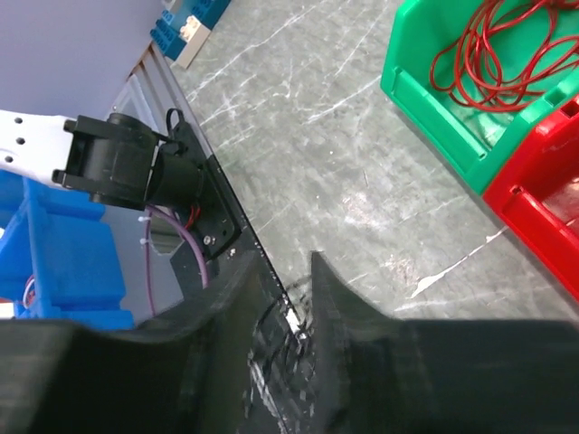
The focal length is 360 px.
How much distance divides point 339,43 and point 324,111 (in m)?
0.072

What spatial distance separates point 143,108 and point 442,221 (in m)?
0.489

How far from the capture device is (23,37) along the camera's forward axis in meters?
0.491

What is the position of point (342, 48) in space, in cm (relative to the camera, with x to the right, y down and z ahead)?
(4.6, -16.7, 35.5)

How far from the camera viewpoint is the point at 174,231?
0.457 m

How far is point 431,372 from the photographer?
31 millimetres

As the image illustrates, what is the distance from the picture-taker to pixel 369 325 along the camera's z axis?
72mm

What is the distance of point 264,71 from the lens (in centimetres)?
41.6

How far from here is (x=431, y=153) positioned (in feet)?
0.936

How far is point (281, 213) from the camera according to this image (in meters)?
0.364

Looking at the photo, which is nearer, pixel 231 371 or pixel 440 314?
pixel 231 371

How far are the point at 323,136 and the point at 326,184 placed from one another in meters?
0.050

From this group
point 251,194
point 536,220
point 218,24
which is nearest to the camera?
point 536,220

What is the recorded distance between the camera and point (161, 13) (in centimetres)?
55.1

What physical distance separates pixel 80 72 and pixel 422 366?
684 millimetres

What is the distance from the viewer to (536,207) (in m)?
0.199

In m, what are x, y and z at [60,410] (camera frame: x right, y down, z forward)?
(-0.021, 0.017, 0.031)

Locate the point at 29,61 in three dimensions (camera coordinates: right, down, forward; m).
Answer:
(-0.392, -0.225, 0.517)

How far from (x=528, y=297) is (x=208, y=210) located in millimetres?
321

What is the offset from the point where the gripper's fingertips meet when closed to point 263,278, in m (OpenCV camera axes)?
(-0.028, 0.046, 0.214)

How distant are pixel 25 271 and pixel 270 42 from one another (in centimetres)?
50.4

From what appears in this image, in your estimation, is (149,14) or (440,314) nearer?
(440,314)

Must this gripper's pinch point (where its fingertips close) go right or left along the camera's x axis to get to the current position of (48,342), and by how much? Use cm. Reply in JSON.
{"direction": "left", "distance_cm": 1.8}

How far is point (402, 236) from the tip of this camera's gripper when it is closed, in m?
0.166

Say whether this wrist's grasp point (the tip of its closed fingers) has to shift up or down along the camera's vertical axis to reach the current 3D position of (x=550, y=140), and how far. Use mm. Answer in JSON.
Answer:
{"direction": "up", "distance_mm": 56}

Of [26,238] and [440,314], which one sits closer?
[440,314]

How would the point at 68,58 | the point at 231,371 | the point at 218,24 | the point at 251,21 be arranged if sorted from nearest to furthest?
the point at 231,371 → the point at 251,21 → the point at 218,24 → the point at 68,58
